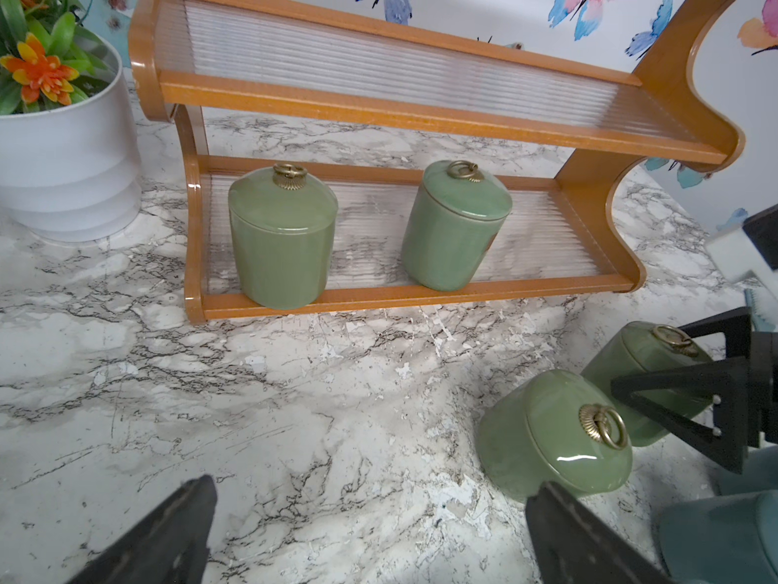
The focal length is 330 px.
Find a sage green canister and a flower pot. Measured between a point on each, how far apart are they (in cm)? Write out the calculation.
Sage green canister: pixel (550, 433), depth ≈ 20.9 cm
Flower pot: pixel (54, 164), depth ≈ 22.2 cm
Offset across the image ≈ 36.2 cm
Depth offset = 22.2 − 20.9 = 1.3 cm
Total distance = √(offset across the image² + depth offset²) = √(36.2² + 1.3²) = 36.2 cm
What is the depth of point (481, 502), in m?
0.25
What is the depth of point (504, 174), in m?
0.51
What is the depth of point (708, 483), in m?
0.31
